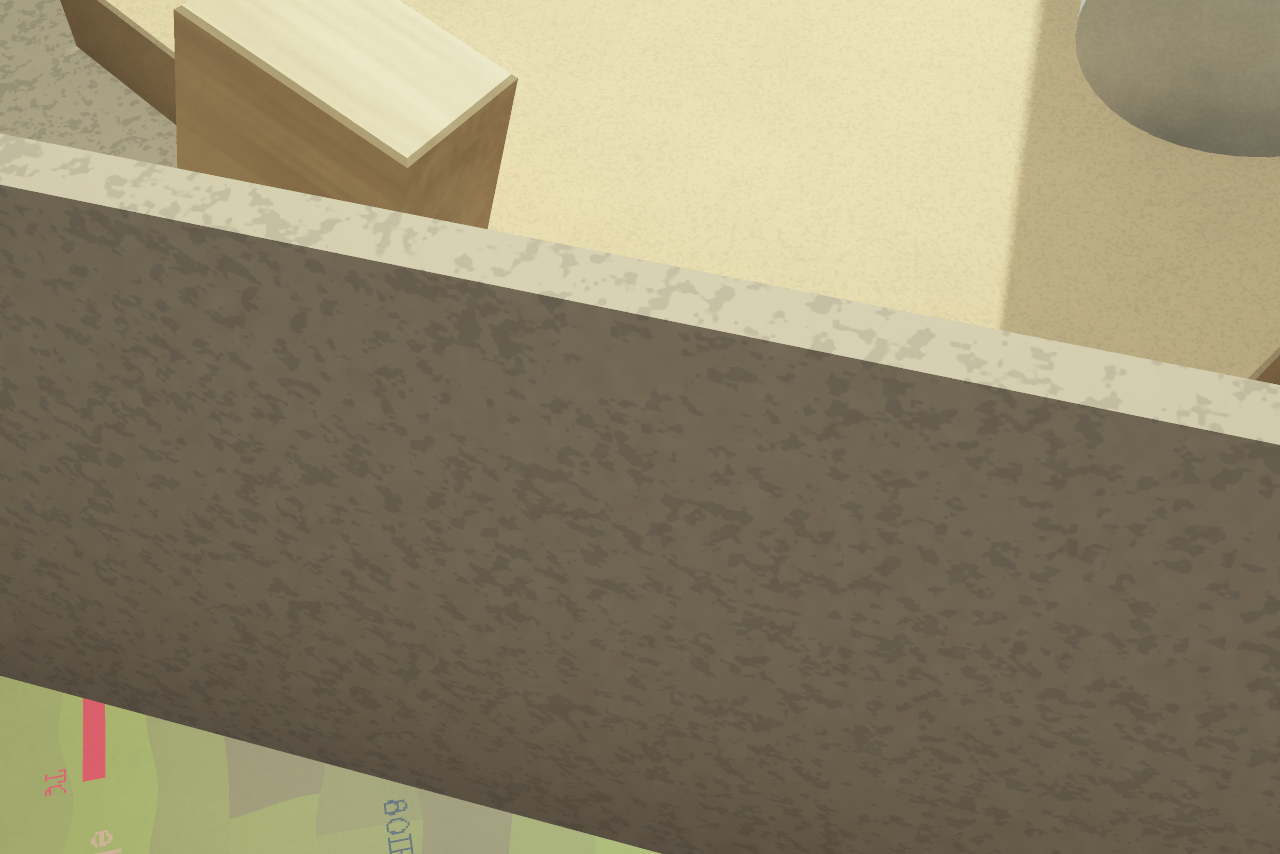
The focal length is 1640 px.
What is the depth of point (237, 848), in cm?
24.9
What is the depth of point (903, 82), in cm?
31.4
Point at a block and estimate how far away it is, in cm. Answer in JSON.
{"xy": [341, 104], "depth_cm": 24.0}
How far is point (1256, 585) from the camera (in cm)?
15.8
